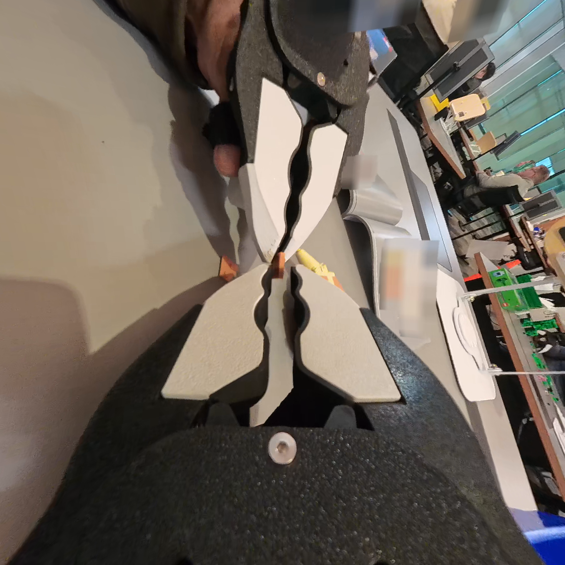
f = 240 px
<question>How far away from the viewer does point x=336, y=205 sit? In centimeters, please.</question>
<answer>30.4 centimeters</answer>
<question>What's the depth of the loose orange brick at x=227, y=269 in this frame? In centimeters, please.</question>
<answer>17.4 centimeters</answer>
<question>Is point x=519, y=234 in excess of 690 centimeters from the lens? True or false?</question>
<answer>False</answer>
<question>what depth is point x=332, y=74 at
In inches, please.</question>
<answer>5.2 inches</answer>
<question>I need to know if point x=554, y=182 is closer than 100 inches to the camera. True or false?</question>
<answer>False</answer>
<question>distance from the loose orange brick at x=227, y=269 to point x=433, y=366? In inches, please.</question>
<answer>12.5 inches</answer>
